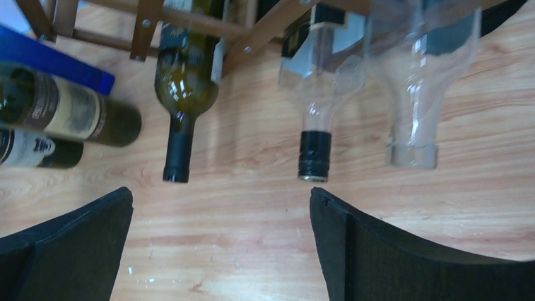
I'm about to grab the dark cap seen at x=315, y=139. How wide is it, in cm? about 2.6 cm
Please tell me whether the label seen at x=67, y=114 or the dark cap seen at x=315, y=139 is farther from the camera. the label
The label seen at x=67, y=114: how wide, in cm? about 9.0 cm
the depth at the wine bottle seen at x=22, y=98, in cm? about 31.6 cm
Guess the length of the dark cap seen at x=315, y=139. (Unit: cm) about 4.6 cm
